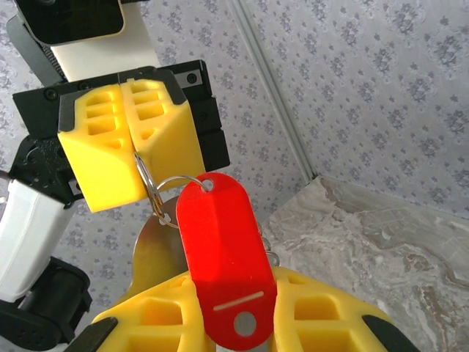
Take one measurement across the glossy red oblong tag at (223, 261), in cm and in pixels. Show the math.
Actual size ≈ 2.1 cm
Edge pixels: (190, 271), (264, 251)
Size in pixels = √((264 − 190)² + (271 − 251)²) = 77 px
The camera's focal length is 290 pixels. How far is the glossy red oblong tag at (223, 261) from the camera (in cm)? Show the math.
Distance = focal length × actual size / size in pixels = 290 × 2.1 / 77 = 7.9 cm
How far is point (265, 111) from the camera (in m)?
0.905
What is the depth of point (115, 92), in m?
0.126
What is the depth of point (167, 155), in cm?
10.3
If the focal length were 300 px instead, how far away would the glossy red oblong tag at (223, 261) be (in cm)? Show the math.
Distance = focal length × actual size / size in pixels = 300 × 2.1 / 77 = 8.2 cm
